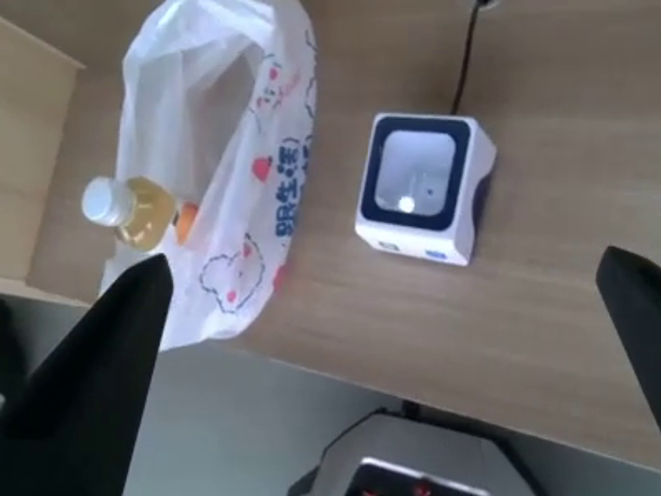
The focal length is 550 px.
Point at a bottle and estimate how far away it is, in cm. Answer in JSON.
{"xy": [132, 207], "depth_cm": 47.0}
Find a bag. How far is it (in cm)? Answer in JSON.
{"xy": [217, 119], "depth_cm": 61.8}
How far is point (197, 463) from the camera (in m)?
1.484
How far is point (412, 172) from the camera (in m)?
0.450
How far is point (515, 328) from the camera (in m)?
0.450
